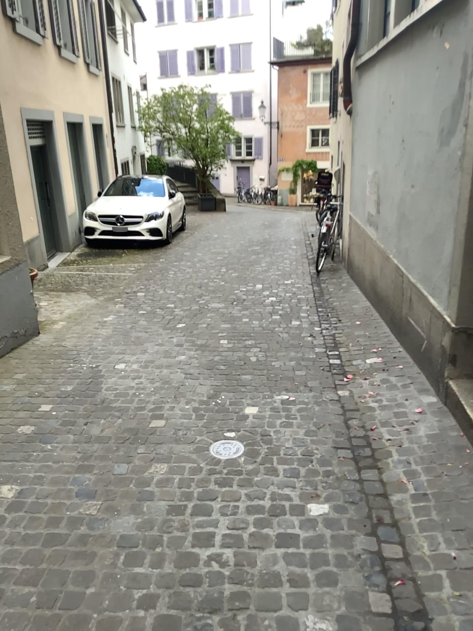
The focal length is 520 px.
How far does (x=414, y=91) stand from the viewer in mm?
3744

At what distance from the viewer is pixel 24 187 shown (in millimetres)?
4688

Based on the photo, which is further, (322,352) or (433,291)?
(322,352)

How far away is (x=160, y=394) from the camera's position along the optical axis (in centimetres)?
359

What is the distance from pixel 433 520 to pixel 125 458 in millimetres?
1557

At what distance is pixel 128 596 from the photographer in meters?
1.88

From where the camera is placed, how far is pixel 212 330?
4.84m

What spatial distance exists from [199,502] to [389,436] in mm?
1179

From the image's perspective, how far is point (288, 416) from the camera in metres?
3.25

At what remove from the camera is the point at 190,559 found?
207cm

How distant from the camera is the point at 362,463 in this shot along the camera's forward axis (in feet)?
8.93

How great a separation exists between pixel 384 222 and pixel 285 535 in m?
3.32

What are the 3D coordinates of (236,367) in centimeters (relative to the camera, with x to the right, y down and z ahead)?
(1, 45, 403)

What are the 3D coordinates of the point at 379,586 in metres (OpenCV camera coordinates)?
(0.53, 1.03, 1.92)

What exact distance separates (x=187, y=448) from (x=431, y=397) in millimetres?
1592

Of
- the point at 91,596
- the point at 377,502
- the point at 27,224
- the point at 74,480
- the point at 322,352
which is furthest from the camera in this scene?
the point at 27,224

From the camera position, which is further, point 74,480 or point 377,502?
point 74,480

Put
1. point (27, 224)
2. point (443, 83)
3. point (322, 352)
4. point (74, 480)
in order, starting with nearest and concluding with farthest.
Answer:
point (74, 480), point (443, 83), point (322, 352), point (27, 224)

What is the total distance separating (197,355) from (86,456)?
1.59m

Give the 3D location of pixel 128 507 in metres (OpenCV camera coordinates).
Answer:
(-0.49, 0.92, 2.39)

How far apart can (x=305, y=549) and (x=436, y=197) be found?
7.42ft

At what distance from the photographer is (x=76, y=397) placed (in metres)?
3.58
